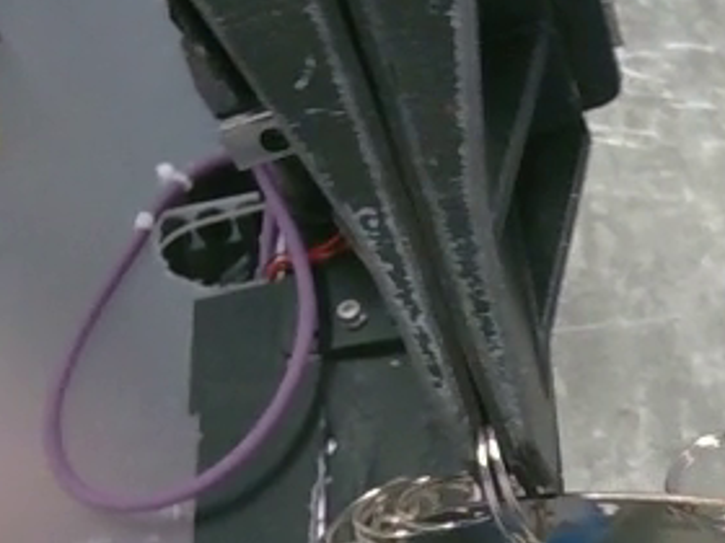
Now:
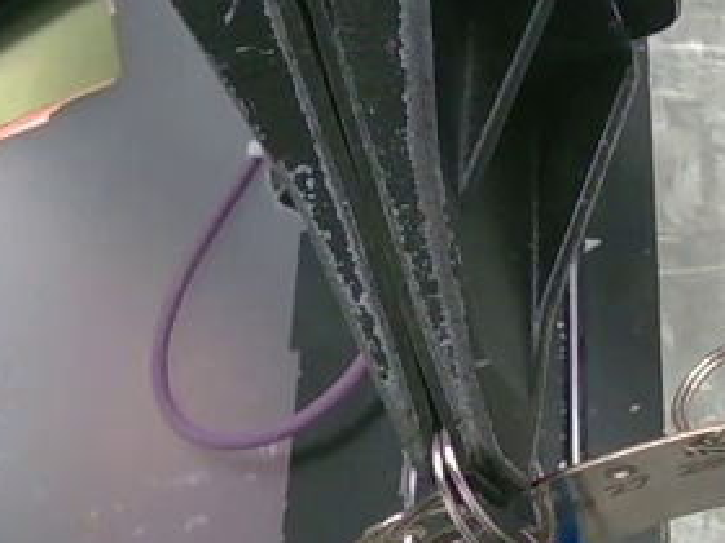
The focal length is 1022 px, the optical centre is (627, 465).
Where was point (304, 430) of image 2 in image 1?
[208, 490]
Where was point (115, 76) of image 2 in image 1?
out of view
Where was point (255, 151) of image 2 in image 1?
[142, 223]
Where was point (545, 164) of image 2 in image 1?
moved
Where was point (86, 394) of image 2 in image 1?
out of view
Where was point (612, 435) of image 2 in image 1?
hidden
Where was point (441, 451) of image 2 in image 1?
moved
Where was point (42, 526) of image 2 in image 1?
out of view
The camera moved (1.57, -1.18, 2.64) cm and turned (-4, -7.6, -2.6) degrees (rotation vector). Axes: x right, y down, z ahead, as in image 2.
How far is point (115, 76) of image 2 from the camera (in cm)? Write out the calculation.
In image 1: out of view, so can't triangulate
Estimated depth ≈ 55.4 cm
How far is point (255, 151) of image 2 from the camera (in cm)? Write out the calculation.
In image 1: (142, 223)
Lens distortion: small
Without the rotation = (142, 223) rotated by (4, 7.6, 2.6) degrees = (304, 143)
Parallax in x = 304 - 255 = 49 px
Pixels from centre = 304 - 627 = -323 px
Depth = (focal length * move right - pixels from centre * move ahead) / parallax = (1022 * 1.57 - (-323) * 2.64) / 49 = (1604.54 - (-852.72)) / 49 = 2457.26 / 49 = 50.1 cm
